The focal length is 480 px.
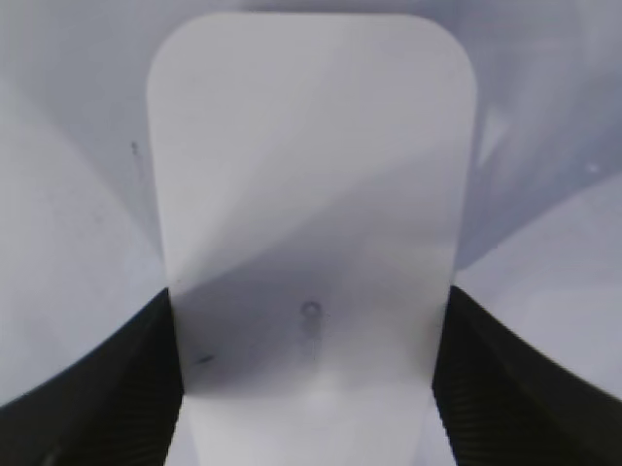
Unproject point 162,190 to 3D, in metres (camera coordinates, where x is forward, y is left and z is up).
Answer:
(0.096, 0.030, 0.005)

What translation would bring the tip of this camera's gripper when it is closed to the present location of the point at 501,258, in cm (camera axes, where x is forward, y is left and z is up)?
(1.9, -5.6, 1.3)

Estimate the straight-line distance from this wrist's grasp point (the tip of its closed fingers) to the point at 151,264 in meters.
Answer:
0.051

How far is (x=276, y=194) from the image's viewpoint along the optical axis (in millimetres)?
96

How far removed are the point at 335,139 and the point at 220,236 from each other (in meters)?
0.031

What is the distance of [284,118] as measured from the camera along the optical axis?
9.1 cm

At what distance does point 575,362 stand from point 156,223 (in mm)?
141

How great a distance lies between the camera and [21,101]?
0.384 feet

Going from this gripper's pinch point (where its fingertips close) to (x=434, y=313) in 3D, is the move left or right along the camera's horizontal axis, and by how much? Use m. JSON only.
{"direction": "right", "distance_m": 0.029}

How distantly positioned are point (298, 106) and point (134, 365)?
55 mm

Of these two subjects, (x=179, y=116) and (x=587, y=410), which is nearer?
(x=587, y=410)

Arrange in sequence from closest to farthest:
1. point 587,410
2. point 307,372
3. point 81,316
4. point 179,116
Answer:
point 587,410, point 179,116, point 307,372, point 81,316

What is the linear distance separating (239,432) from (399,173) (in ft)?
0.251

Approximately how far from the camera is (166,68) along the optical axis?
8.7 cm

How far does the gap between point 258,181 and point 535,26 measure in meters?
0.073

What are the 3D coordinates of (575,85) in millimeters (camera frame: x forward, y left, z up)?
(116, -63, 31)

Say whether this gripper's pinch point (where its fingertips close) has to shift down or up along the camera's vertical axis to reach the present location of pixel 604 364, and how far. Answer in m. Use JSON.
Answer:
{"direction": "down", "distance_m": 0.024}

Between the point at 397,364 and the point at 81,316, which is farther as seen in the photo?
the point at 81,316

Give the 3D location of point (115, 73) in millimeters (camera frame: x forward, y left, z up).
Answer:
(114, 47, 34)

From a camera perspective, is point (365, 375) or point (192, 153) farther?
point (365, 375)

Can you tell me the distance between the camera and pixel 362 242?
0.100m

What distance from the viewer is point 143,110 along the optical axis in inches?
4.62

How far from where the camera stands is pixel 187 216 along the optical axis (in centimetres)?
9.7

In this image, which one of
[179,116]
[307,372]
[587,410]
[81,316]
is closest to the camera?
[587,410]

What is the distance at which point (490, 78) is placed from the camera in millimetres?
115

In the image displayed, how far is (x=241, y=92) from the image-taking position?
89 millimetres

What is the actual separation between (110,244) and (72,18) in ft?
0.196
